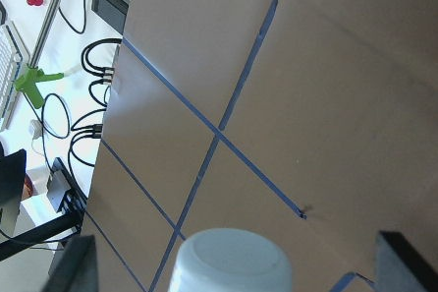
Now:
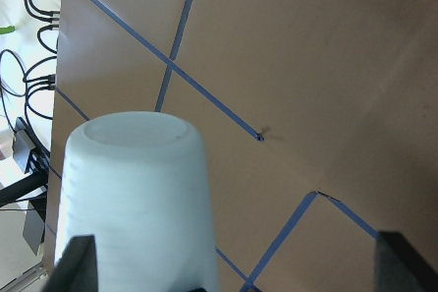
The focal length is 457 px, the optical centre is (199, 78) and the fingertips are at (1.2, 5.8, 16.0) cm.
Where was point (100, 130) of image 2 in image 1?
[206, 249]
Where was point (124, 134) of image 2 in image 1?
[226, 260]
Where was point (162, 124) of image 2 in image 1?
[257, 248]
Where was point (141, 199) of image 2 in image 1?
out of view
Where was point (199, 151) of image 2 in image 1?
[289, 280]
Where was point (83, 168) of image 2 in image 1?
[193, 285]
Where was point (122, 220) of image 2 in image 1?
out of view
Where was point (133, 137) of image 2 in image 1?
[234, 264]
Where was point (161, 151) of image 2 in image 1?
[260, 282]
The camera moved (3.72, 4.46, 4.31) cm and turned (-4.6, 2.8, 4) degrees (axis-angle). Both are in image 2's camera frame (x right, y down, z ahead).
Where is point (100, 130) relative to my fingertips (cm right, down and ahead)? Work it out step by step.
In image 1: (206, 249)
Lens distortion: small
Without the rotation = (206, 249) rotated by (4.6, -2.8, -4) degrees = (194, 208)
Parallax in x = 194 - 100 = 94 px
Pixels from centre = 194 - 199 = -5 px
Depth = (focal length · move right - pixels from centre · move ahead) / parallax = (457 · 3.72 - (-5) · 4.31) / 94 = (1700.04 - (-21.55)) / 94 = 1721.59 / 94 = 18.3 cm
Right of the camera = (x - centre x) · depth / focal length = (100 - 199) · 18.3 / 457 = -4.0 cm
Down from the camera = (y - centre y) · depth / focal length = (130 - 78) · 18.3 / 457 = 2.1 cm
Offset = (right, down, depth) - fingertips = (-4.0, 2.1, 18.3) - (1.2, 5.8, 16.0) = (-5.2, -3.7, 2.3) cm
Between the fingers? no
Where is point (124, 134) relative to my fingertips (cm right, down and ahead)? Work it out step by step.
In image 1: (226, 260)
Lens distortion: small
Without the rotation = (226, 260) rotated by (4.6, -2.8, -4) degrees = (214, 217)
Parallax in x = 214 - 124 = 90 px
Pixels from centre = 214 - 199 = 15 px
Depth = (focal length · move right - pixels from centre · move ahead) / parallax = (457 · 3.72 - 15 · 4.31) / 90 = (1700.04 - 64.65) / 90 = 1635.39 / 90 = 18.2 cm
Right of the camera = (x - centre x) · depth / focal length = (124 - 199) · 18.2 / 457 = -3.0 cm
Down from the camera = (y - centre y) · depth / focal length = (134 - 78) · 18.2 / 457 = 2.2 cm
Offset = (right, down, depth) - fingertips = (-3.0, 2.2, 18.2) - (1.2, 5.8, 16.0) = (-4.2, -3.6, 2.2) cm
Between the fingers? no
